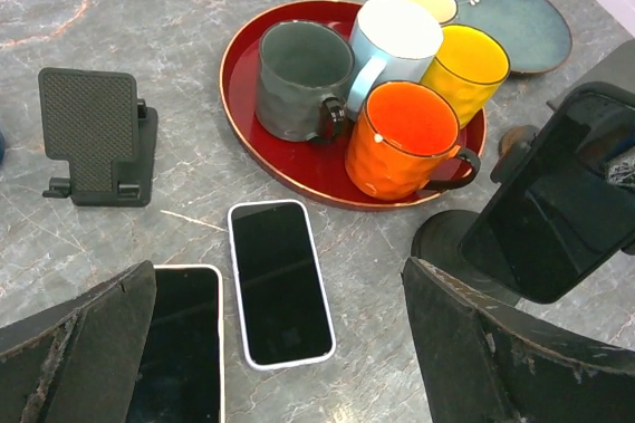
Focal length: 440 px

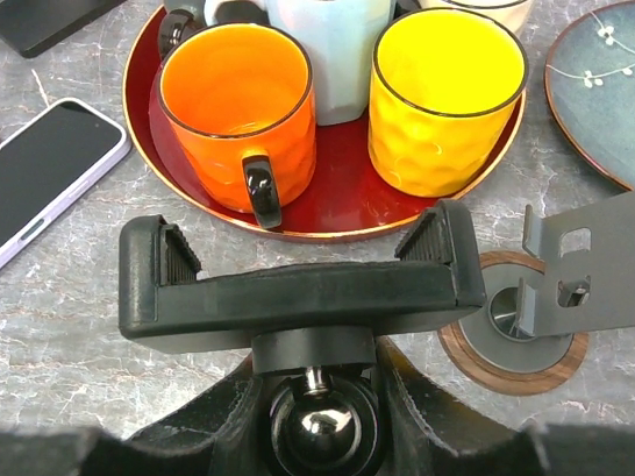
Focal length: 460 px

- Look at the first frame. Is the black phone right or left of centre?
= right
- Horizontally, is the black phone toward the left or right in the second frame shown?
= left
